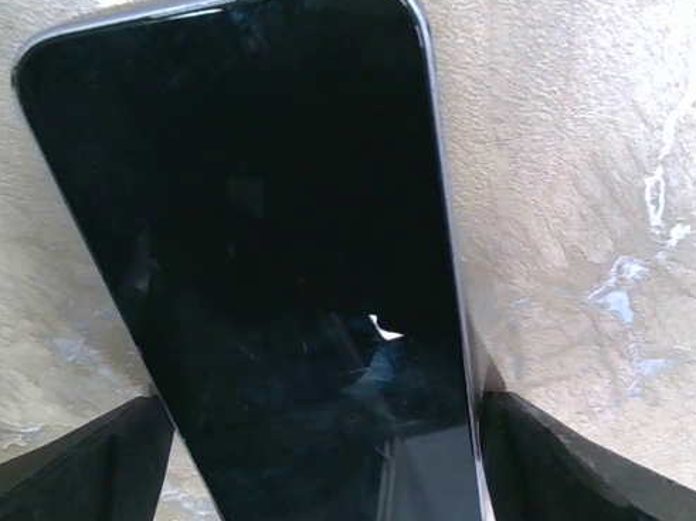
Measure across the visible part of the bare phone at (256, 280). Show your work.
Physical size ≈ 6.8 cm
Edge pixels: (113, 301), (454, 252)
Size in pixels = √((454 - 113)² + (301 - 252)²) = 345 px
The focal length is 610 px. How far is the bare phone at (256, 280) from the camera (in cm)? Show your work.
Depth = focal length × physical size / size in pixels = 610 × 6.8 / 345 = 12.0 cm
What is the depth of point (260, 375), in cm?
13.2
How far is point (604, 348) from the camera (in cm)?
14.1
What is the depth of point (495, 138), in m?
0.114
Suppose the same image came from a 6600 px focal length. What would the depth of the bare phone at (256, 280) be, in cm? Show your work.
Depth = focal length × physical size / size in pixels = 6600 × 6.8 / 345 = 130.1 cm
